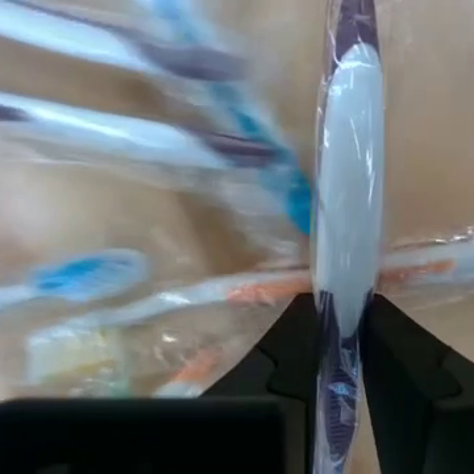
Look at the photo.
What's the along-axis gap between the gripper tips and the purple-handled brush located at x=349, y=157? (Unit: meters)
The purple-handled brush located at x=349, y=157: 0.006 m.
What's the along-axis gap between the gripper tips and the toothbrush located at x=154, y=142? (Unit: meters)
The toothbrush located at x=154, y=142: 0.015 m.
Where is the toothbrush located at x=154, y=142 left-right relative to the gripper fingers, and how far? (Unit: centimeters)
Estimate: 4.8 cm left.
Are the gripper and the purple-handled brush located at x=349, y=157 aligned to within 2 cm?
no
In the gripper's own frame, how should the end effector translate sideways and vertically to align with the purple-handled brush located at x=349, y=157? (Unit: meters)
It's 0.001 m right and 0.038 m up.
